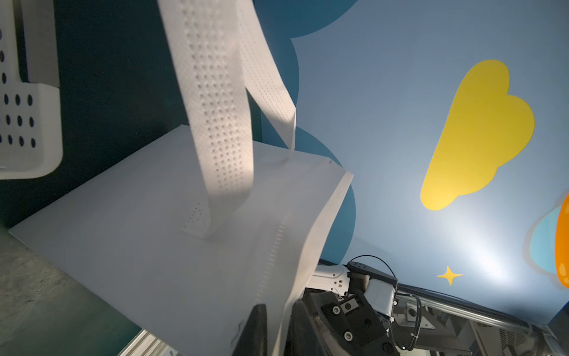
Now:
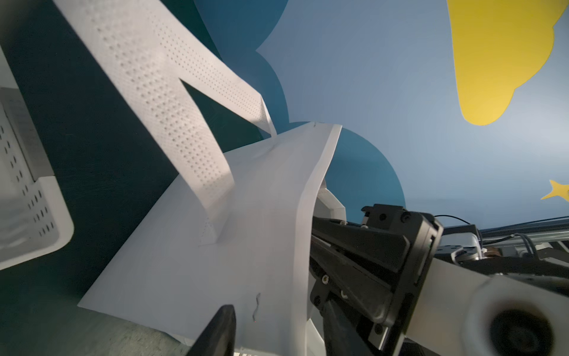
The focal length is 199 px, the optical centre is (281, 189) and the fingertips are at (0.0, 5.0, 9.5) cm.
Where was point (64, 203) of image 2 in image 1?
[59, 125]
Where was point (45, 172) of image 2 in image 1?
[50, 80]
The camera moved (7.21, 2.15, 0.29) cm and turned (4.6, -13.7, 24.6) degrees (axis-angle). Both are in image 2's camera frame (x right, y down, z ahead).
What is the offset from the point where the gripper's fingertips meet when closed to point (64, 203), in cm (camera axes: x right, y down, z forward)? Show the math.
In image 1: (59, 125)
Lens distortion: small
Without the rotation = (59, 125) rotated by (-4.6, 13.7, -24.6) degrees = (143, 222)
Disparity in x = 143 - 64 = 79 px
Pixels from centre = 143 - 281 = -138 px
Depth = (focal length · move right - pixels from centre · move ahead) / disparity = (199 · 7.21 - (-138) · 0.29) / 79 = (1434.79 - (-40.02)) / 79 = 1474.81 / 79 = 18.7 cm
Right of the camera = (x - centre x) · depth / focal length = (64 - 281) · 18.7 / 199 = -20.4 cm
Down from the camera = (y - centre y) · depth / focal length = (203 - 189) · 18.7 / 199 = 1.3 cm
Offset = (right, down, depth) - fingertips = (-20.4, 1.3, 18.7) - (0.0, 5.0, 9.5) = (-20.4, -3.7, 9.2) cm
Would the fingertips close on that exact spot? no
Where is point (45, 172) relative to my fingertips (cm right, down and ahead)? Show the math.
In image 1: (50, 80)
Lens distortion: small
Without the rotation = (50, 80) rotated by (-4.6, 13.7, -24.6) degrees = (127, 192)
Disparity in x = 127 - 45 = 82 px
Pixels from centre = 127 - 281 = -154 px
Depth = (focal length · move right - pixels from centre · move ahead) / disparity = (199 · 7.21 - (-154) · 0.29) / 82 = (1434.79 - (-44.66)) / 82 = 1479.45 / 82 = 18.0 cm
Right of the camera = (x - centre x) · depth / focal length = (45 - 281) · 18.0 / 199 = -21.3 cm
Down from the camera = (y - centre y) · depth / focal length = (172 - 189) · 18.0 / 199 = -1.5 cm
Offset = (right, down, depth) - fingertips = (-21.3, -1.5, 18.0) - (0.0, 5.0, 9.5) = (-21.3, -6.5, 8.5) cm
Would the fingertips close on that exact spot? no
